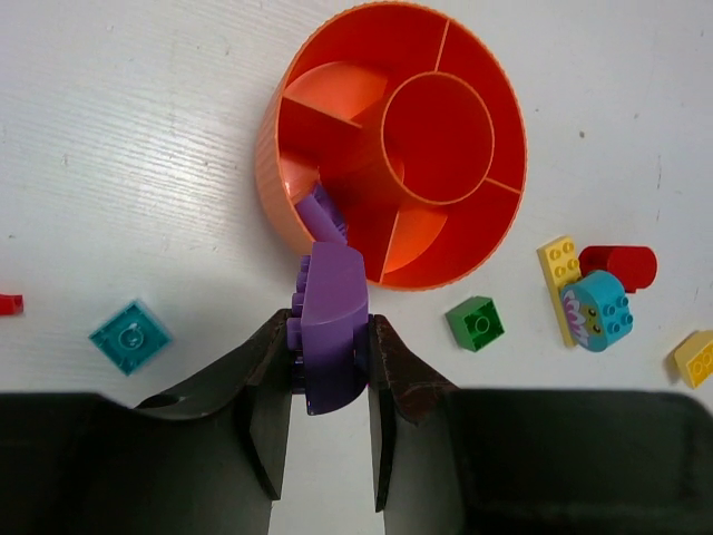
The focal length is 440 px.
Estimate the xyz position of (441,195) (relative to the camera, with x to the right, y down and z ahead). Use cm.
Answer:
(5.0, -4.1, 23.3)

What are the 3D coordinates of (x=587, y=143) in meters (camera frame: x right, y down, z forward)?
(0.219, -0.118, 0.397)

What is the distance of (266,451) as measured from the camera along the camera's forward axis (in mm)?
96

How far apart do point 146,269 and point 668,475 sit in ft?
0.93

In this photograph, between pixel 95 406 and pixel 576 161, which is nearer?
pixel 95 406

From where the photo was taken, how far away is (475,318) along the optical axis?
0.34 meters

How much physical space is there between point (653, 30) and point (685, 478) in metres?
0.54

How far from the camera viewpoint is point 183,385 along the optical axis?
0.09 metres

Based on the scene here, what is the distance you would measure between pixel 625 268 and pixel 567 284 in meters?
0.05

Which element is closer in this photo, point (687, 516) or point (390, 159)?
point (687, 516)

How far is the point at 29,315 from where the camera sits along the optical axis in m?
0.25

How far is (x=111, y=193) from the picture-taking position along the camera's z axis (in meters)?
0.26

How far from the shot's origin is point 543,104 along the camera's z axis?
37.6cm

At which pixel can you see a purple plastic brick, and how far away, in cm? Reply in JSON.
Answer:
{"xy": [333, 292], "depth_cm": 14.0}

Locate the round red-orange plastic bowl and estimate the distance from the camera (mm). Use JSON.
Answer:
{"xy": [267, 167], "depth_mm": 221}

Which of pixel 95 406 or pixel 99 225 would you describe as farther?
pixel 99 225

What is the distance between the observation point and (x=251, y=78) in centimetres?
28.8

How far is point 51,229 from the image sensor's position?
0.25 meters

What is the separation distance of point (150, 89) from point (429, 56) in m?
0.17

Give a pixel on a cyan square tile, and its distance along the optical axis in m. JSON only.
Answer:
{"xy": [130, 337], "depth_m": 0.256}
